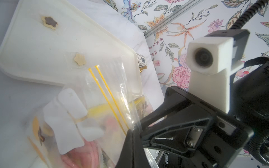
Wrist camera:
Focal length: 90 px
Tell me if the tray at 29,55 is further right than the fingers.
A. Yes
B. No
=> B. No
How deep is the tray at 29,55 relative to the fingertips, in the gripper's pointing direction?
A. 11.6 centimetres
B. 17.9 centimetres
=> A. 11.6 centimetres
